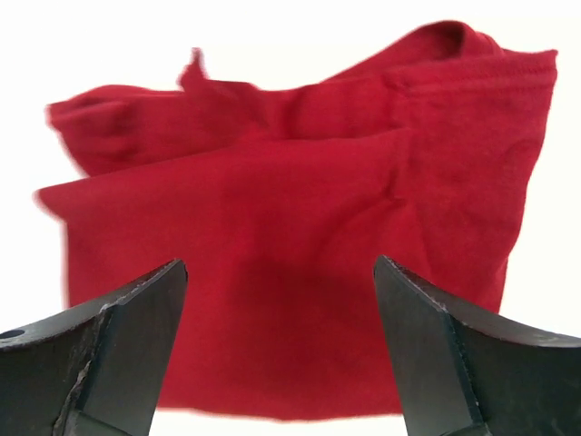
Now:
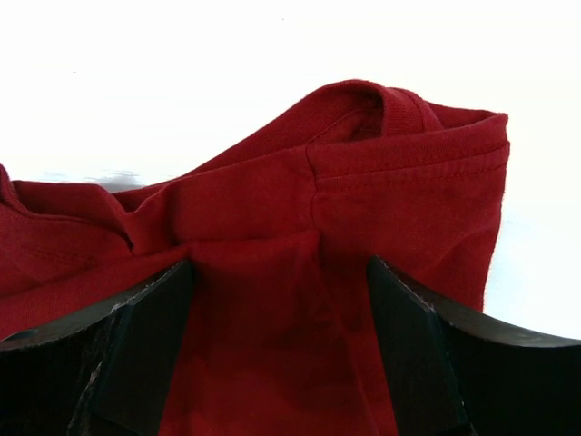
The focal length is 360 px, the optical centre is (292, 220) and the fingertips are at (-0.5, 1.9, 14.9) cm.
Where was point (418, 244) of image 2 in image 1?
[480, 145]
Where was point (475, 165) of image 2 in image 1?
[529, 82]
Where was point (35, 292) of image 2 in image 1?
[186, 160]
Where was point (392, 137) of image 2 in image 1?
[465, 56]
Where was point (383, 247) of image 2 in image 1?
[453, 145]
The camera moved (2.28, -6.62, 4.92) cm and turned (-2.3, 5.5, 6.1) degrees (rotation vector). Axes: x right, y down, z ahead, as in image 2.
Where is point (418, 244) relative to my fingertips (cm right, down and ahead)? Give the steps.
In image 1: (480, 145)
Lens distortion: small
With the camera's turn undone = (480, 145) rotated by (2.3, -5.5, -6.1) degrees = (430, 116)
Parallax in y = 116 - 244 = -128 px
Pixels from centre = 116 - 220 = -104 px
Depth = (focal length * move down - pixels from centre * move ahead) / parallax = (360 * (-6.62) - (-104) * 4.92) / (-128) = (-2383.2 - (-511.68)) / (-128) = -1871.52 / (-128) = 14.6 cm
Right of the camera = (x - centre x) * depth / focal length = (418 - 292) * 14.6 / 360 = 5.1 cm
Down from the camera = (y - centre y) * depth / focal length = (244 - 220) * 14.6 / 360 = 1.0 cm
Offset = (right, down, depth) - fingertips = (5.1, 1.0, 14.6) - (-0.5, 1.9, 14.9) = (5.6, -0.9, -0.3) cm
Between the fingers? no
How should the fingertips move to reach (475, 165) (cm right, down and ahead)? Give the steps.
In image 1: (529, 82)
Lens distortion: small
With the camera's turn undone = (529, 82) rotated by (2.3, -5.5, -6.1) degrees = (470, 51)
Parallax in y = 51 - 165 = -114 px
Pixels from centre = 51 - 220 = -169 px
Depth = (focal length * move down - pixels from centre * move ahead) / parallax = (360 * (-6.62) - (-169) * 4.92) / (-114) = (-2383.2 - (-831.48)) / (-114) = -1551.72 / (-114) = 13.6 cm
Right of the camera = (x - centre x) * depth / focal length = (475 - 292) * 13.6 / 360 = 6.9 cm
Down from the camera = (y - centre y) * depth / focal length = (165 - 220) * 13.6 / 360 = -2.1 cm
Offset = (right, down, depth) - fingertips = (6.9, -2.1, 13.6) - (-0.5, 1.9, 14.9) = (7.4, -4.0, -1.3) cm
Between the fingers? no
